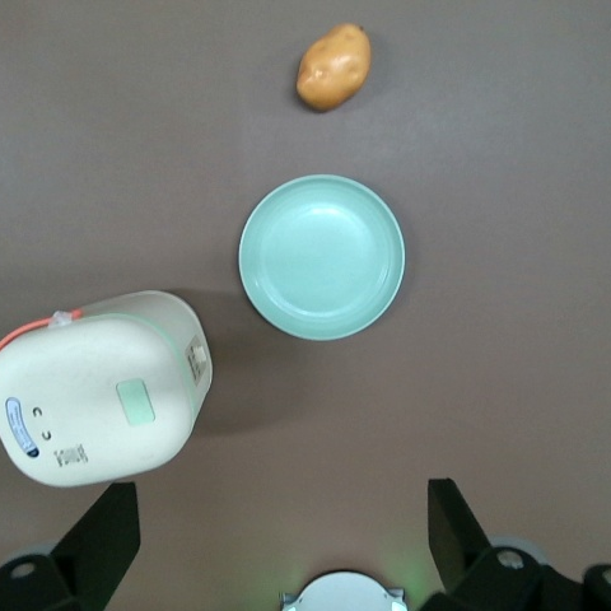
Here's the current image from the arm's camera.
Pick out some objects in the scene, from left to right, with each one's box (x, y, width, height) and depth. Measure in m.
1. turquoise plate: [239, 174, 166, 166]; 0.609 m
2. brown potato: [297, 23, 75, 89]; 0.513 m

